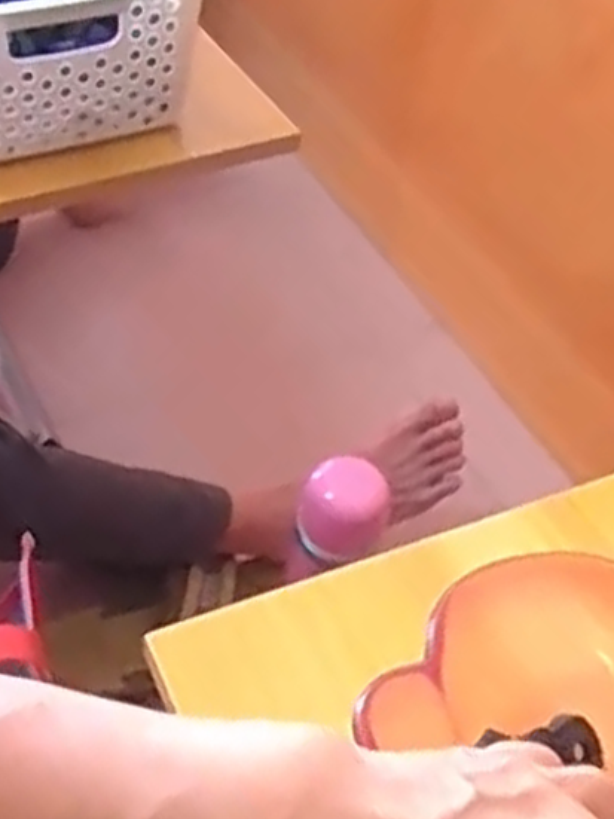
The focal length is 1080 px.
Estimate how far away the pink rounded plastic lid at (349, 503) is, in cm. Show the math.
Opposite edges: (342, 455), (342, 564)
Physical size ≈ 7.8 cm
Size in the image = 564 - 455 = 109 px
Distance from the camera = focal length × physical size / size in the image = 1080 × 7.8 / 109 = 77.3 cm
